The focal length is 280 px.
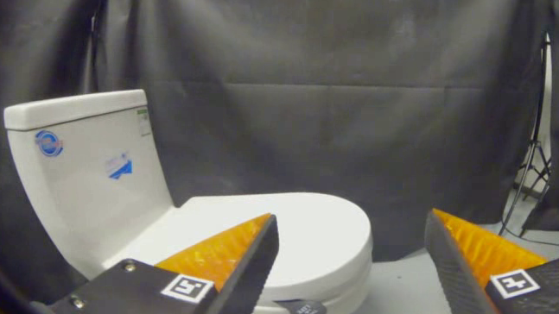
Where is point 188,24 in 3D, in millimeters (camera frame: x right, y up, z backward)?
(-320, 459, -790)

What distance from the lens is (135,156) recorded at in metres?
0.570

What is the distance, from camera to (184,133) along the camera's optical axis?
0.906 metres

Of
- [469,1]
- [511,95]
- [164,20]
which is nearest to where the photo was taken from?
[469,1]

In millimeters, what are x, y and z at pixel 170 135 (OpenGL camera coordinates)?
(-374, 70, -918)

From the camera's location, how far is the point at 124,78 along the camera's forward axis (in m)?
0.814

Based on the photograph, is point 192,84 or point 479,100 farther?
point 192,84

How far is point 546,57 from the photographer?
0.598m

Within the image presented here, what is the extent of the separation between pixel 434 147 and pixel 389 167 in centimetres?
15.1

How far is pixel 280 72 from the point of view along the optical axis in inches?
30.38

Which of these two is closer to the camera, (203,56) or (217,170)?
(203,56)

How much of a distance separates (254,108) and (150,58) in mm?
427

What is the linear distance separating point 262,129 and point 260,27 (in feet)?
1.140

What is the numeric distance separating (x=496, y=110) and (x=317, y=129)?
0.566m

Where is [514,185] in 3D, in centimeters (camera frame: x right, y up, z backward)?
(94.0, -18.4, -87.4)

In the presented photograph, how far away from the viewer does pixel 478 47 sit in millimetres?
603

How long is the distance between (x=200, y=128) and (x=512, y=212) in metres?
1.273

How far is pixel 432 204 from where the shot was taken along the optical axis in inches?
32.05

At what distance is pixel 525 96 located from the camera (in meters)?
0.646

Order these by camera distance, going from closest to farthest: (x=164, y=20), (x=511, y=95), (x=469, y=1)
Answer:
1. (x=469, y=1)
2. (x=511, y=95)
3. (x=164, y=20)

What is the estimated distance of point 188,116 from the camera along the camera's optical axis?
2.900 feet

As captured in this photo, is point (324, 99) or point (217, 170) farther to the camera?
point (217, 170)

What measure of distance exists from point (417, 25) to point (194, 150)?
0.821m
